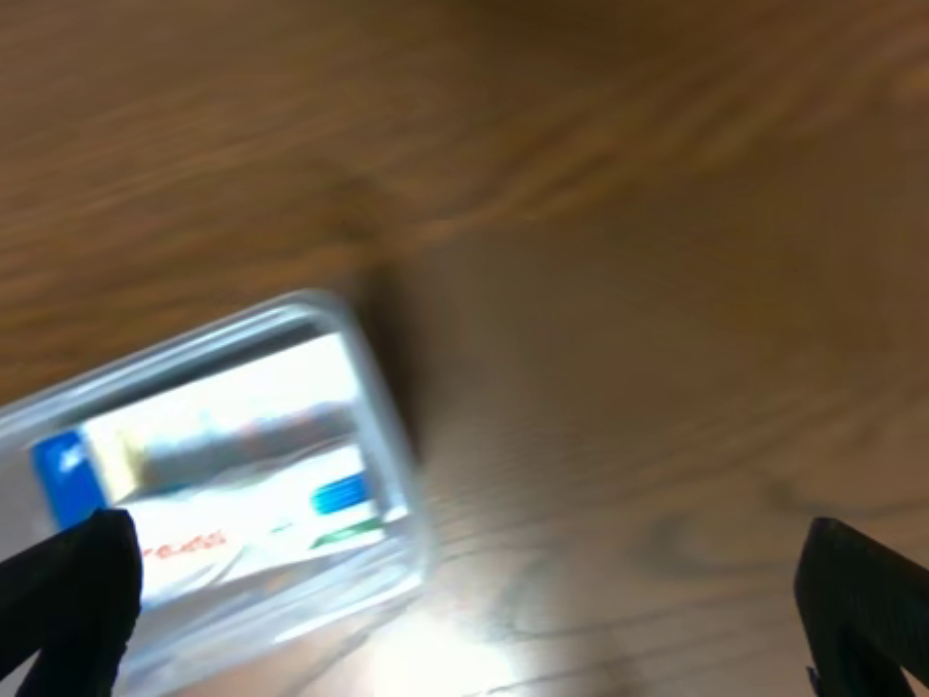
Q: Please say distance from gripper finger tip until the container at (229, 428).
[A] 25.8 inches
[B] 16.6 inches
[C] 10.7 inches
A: C
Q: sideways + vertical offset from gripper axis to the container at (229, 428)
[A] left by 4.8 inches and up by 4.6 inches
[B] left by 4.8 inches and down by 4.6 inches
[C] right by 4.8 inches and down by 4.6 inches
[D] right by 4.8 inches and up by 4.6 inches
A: B
